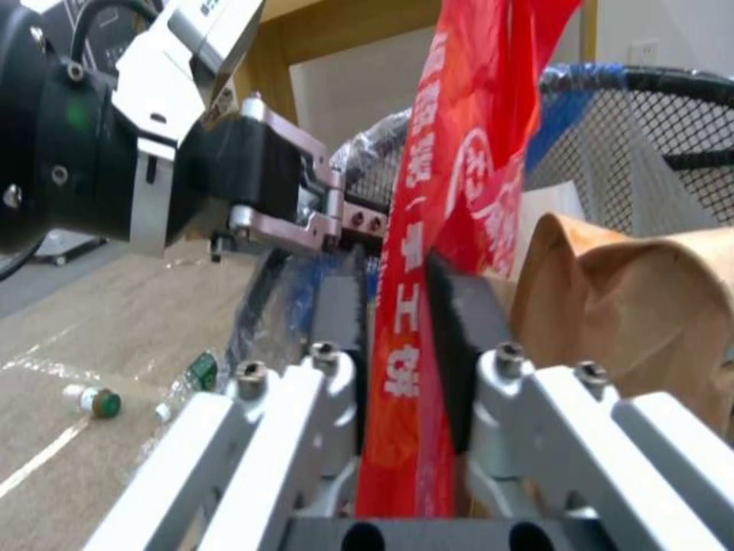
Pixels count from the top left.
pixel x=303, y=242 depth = 16.0 cm
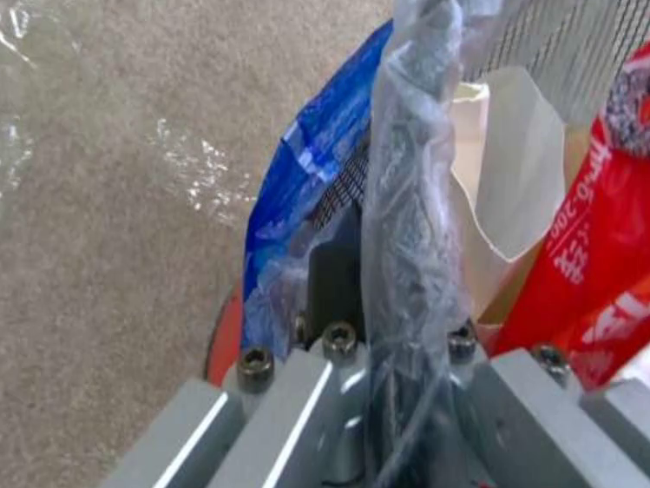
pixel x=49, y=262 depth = 25.0 cm
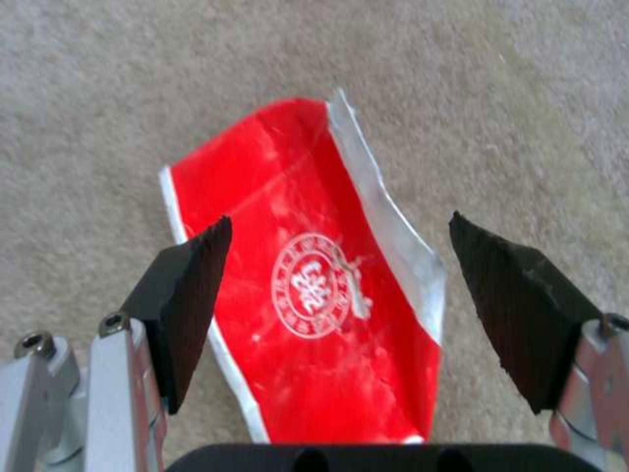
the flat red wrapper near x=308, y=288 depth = 16.3 cm
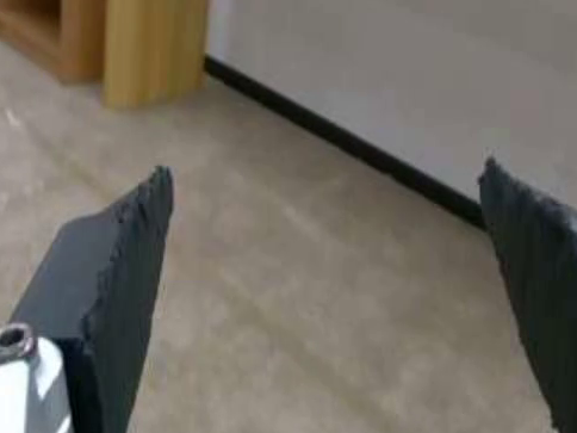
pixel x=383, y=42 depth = 162.3 cm
